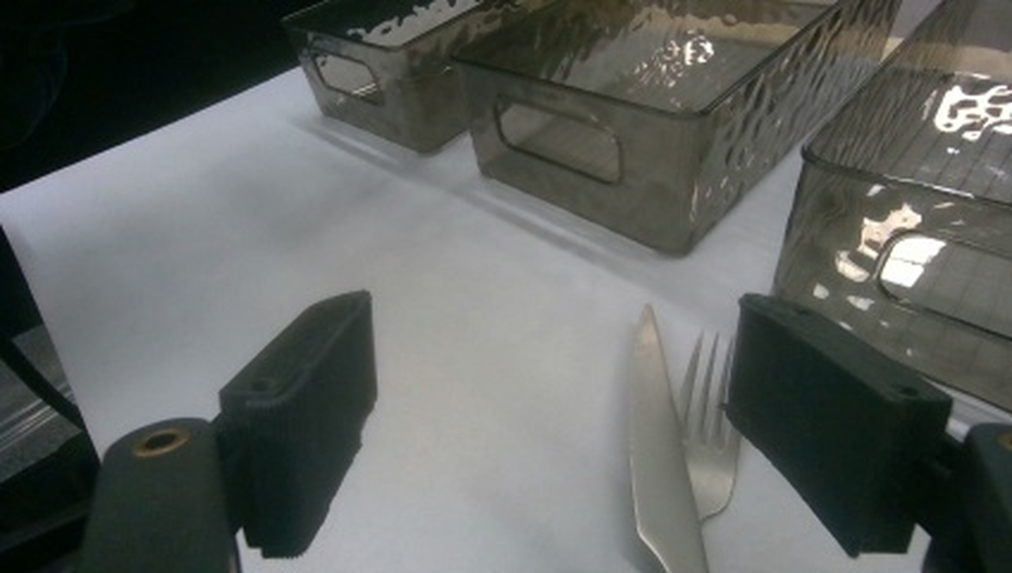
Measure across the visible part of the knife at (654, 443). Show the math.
True size: about 1.8 cm
Edge pixels: (631, 448), (681, 438)
Size in pixels = sqrt((681 - 631)^2 + (448 - 438)^2) = 51 px
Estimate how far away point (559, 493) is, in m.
0.18
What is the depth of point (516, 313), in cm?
24.6
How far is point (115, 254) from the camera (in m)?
0.34
